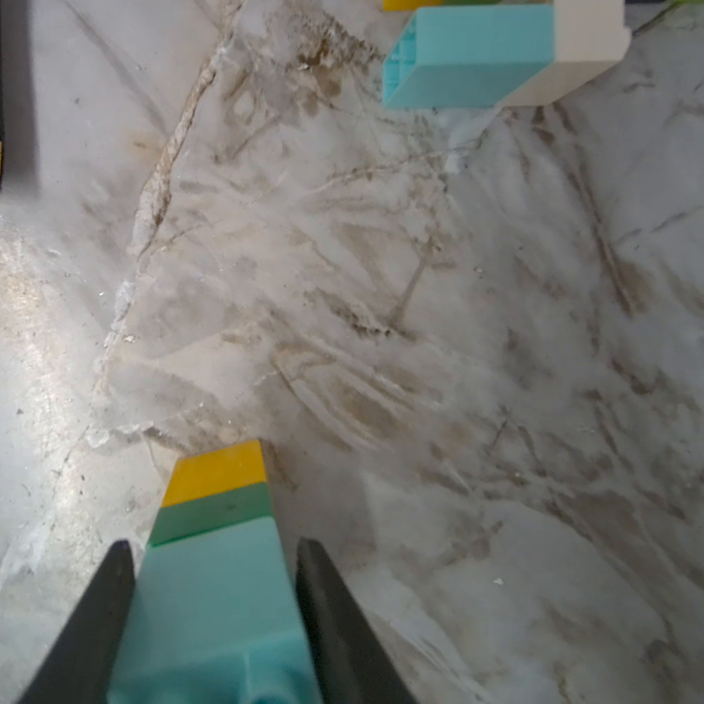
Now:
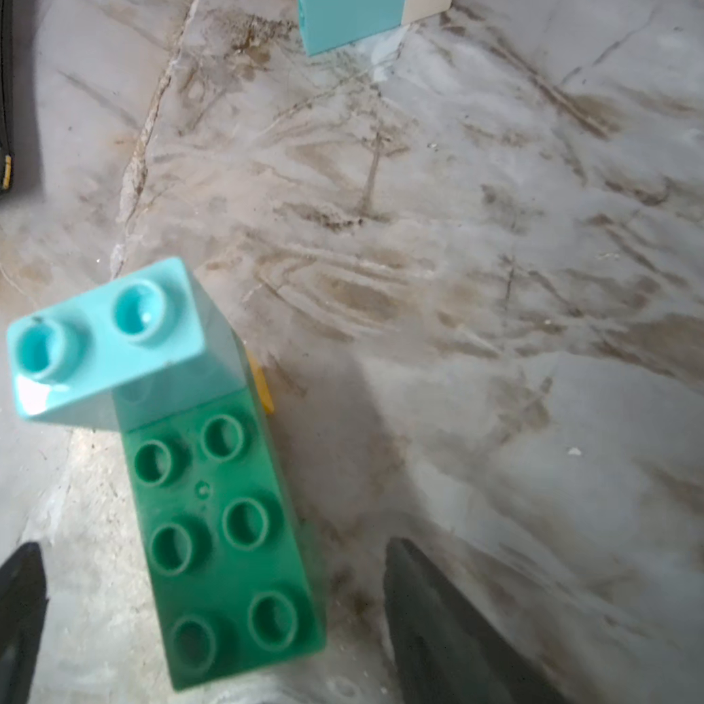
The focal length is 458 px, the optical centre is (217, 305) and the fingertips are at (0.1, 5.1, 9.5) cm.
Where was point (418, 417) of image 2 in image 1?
[388, 530]
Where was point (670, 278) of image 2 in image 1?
[623, 461]
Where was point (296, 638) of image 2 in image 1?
out of view
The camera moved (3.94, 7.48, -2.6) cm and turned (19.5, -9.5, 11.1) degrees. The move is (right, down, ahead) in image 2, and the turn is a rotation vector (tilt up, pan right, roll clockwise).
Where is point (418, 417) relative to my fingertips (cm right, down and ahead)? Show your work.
Same point in image 1: (388, 530)
Lens distortion: small
With the camera's turn undone = (388, 530) rotated by (-19.5, 9.5, -11.1) degrees = (625, 748)
Disparity in y = 748 - 417 = 331 px
Pixels from centre = 748 - 305 = 443 px
Depth = (focal length · move down - pixels from centre · move ahead) / disparity = (458 · 7.48 - 443 · (-2.6)) / 331 = (3425.84 - (-1151.8)) / 331 = 4577.64 / 331 = 13.8 cm
Right of the camera ≈ 6.1 cm
Down from the camera ≈ 3.2 cm
Offset = (right, down, depth) - fingertips = (6.1, 3.2, 13.8) - (0.1, 5.1, 9.5) = (6.0, -1.9, 4.3) cm
Between the fingers? no
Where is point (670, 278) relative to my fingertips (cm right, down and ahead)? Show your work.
Same point in image 1: (623, 461)
Lens distortion: small
With the camera's turn undone = (623, 461) rotated by (-19.5, 9.5, -11.1) degrees = (943, 592)
Disparity in y = 592 - 278 = 314 px
Pixels from centre = 592 - 305 = 287 px
Depth = (focal length · move down - pixels from centre · move ahead) / disparity = (458 · 7.48 - 287 · (-2.6)) / 314 = (3425.84 - (-746.2)) / 314 = 4172.04 / 314 = 13.3 cm
Right of the camera = (x - centre x) · depth / focal length = (670 - 217) · 13.3 / 458 = 13.2 cm
Down from the camera = (y - centre y) · depth / focal length = (278 - 305) · 13.3 / 458 = -0.8 cm
Offset = (right, down, depth) - fingertips = (13.2, -0.8, 13.3) - (0.1, 5.1, 9.5) = (13.1, -5.9, 3.8) cm
Between the fingers? no
